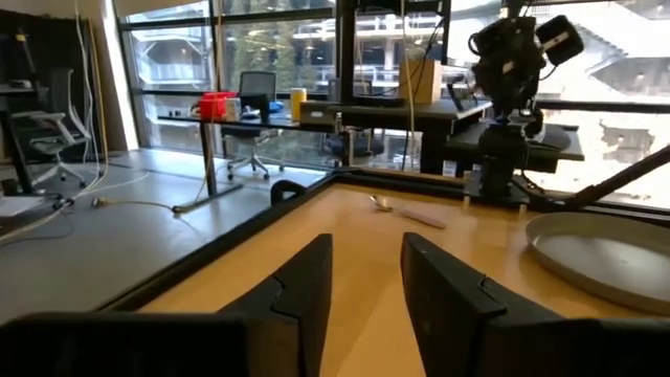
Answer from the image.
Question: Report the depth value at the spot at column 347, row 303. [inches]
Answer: The camera is 14.8 inches from the spot at column 347, row 303.

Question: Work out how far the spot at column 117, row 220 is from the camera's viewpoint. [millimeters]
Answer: It's 2576 millimeters away.

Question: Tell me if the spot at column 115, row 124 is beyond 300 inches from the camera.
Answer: no

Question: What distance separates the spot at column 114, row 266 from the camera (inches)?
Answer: Looks like 77.4 inches.

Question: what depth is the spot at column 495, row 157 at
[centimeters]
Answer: It's about 67.2 centimeters away.

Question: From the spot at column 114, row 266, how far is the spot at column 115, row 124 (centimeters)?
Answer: Looks like 271.5 centimeters.

